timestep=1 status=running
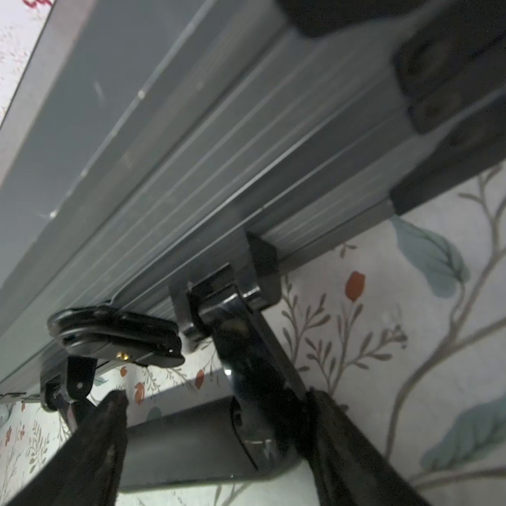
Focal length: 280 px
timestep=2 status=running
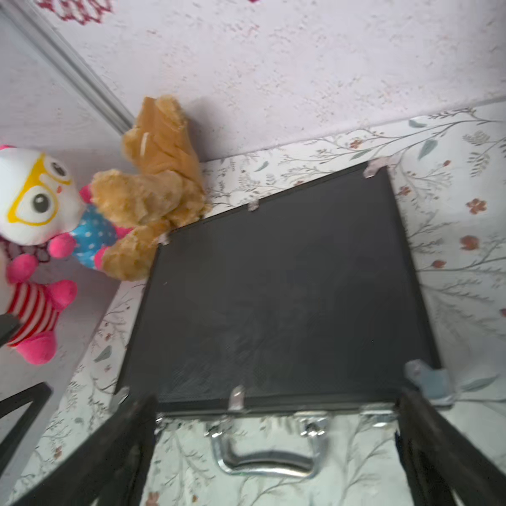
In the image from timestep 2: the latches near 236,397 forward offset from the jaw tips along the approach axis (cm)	8.8
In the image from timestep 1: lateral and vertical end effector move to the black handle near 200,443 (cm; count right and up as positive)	(-0.6, -1.7)
